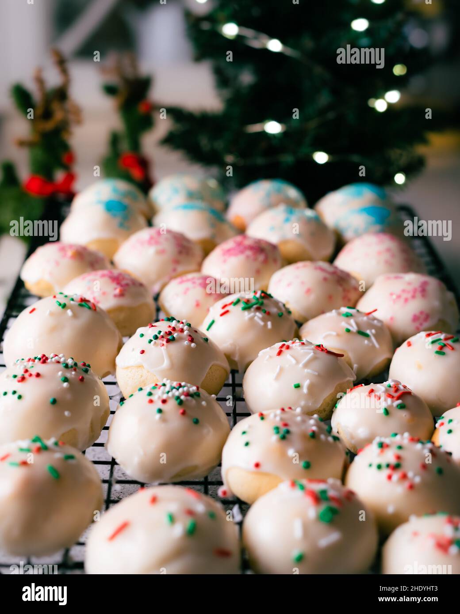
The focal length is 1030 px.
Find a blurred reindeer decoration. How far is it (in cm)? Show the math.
Location: (48, 131)
Opposite edges: (49, 195), (51, 50)
Size in pixels = sqrt((51 - 49)**2 + (195 - 50)**2) = 145 px
Real size ~ 9.3 cm
Depth = focal length * real size / size in pixels = 1030 * 9.3 / 145 = 66.1 cm
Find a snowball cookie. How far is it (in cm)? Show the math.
Location: (163, 536)
Opposite edges: (88, 538), (237, 532)
Size in pixels = sqrt((237 - 88)**2 + (538 - 532)**2) = 149 px
Real size ~ 5.5 cm
Depth = focal length * real size / size in pixels = 1030 * 5.5 / 149 = 38.0 cm
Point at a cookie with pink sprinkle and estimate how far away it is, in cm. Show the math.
Location: (377, 257)
Opposite edges: (335, 257), (418, 257)
Size in pixels = 418 - 335 = 83 px
Real size ~ 4.4 cm
Depth = focal length * real size / size in pixels = 1030 * 4.4 / 83 = 54.6 cm
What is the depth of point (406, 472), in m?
0.405
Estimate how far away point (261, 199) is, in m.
0.614
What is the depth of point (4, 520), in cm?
39.2
